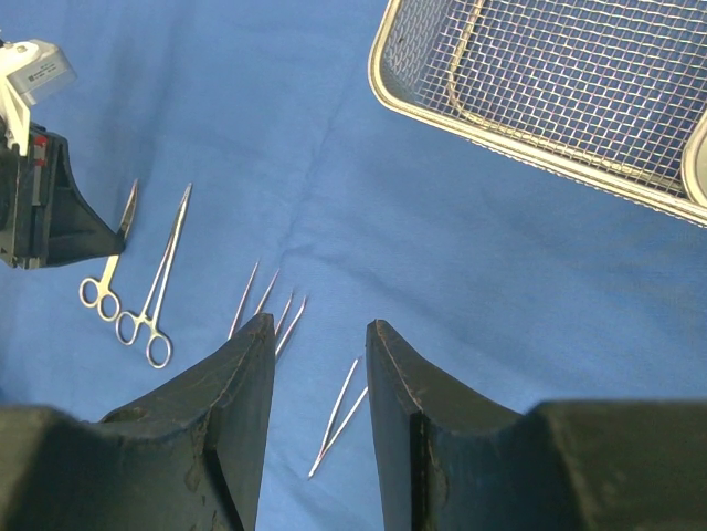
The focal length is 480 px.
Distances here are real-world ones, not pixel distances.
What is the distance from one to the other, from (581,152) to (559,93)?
36 mm

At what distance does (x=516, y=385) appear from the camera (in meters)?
0.293

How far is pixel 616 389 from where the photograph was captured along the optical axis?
0.893ft

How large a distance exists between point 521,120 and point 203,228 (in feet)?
0.813

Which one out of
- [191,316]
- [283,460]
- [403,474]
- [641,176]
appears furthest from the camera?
[191,316]

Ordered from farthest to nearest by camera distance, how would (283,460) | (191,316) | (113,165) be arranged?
(113,165), (191,316), (283,460)

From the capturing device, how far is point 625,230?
269 mm

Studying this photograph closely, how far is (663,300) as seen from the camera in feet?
0.863

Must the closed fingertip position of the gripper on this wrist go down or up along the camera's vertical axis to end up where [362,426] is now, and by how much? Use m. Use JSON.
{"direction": "down", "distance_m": 0.092}

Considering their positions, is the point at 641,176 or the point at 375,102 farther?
the point at 375,102

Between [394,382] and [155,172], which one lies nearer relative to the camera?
[394,382]

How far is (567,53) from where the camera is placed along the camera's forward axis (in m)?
0.278

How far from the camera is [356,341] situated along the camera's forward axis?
334mm

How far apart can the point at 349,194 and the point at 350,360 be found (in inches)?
4.56

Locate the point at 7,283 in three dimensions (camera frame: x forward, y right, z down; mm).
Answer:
(494, -376, 20)

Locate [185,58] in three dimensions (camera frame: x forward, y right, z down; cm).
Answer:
(38.9, -14.0, -17.2)

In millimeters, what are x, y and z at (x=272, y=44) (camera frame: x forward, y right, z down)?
(356, -61, -165)

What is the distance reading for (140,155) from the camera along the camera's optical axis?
16.14 inches

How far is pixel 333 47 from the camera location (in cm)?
33.6

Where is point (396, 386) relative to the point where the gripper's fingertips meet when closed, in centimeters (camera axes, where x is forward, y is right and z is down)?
(-5.9, 1.9, 0.3)

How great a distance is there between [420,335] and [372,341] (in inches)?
7.73

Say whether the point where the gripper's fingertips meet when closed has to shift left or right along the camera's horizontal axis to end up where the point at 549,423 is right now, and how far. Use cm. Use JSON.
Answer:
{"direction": "right", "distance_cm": 2.5}

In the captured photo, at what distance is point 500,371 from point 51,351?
435 mm

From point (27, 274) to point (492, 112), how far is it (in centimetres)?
47.6

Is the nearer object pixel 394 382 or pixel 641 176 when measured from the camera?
pixel 394 382

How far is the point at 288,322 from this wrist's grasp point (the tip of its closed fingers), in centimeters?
21.0

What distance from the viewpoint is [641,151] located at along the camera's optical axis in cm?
26.3
